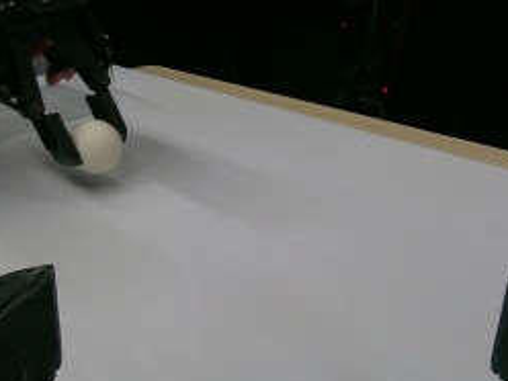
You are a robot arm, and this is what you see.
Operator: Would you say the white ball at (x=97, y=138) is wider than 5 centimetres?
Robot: no
